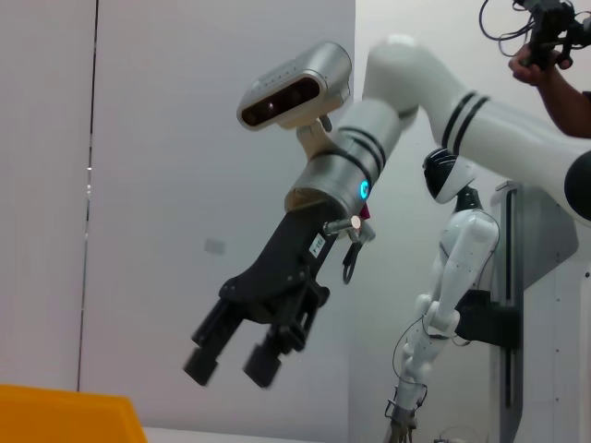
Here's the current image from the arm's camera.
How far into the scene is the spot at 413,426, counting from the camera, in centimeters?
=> 192.5 centimeters
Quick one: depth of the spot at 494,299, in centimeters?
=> 200.0 centimeters
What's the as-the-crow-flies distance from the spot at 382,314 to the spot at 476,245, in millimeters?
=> 749 millimeters
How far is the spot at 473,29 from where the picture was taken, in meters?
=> 2.576 meters
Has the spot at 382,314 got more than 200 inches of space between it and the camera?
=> nope
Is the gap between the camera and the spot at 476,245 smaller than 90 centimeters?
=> nope
